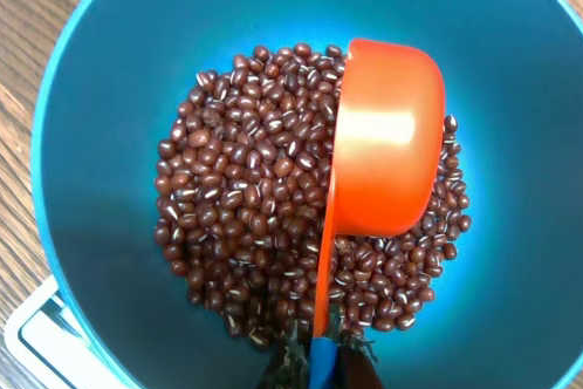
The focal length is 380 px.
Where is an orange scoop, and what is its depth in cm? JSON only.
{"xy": [390, 113], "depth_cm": 9.8}
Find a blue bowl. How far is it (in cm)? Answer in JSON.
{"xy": [496, 347], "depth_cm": 12.5}
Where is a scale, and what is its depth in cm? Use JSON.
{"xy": [47, 341], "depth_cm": 15.6}
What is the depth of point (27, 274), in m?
0.17
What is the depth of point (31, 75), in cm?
19.0
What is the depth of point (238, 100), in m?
0.15
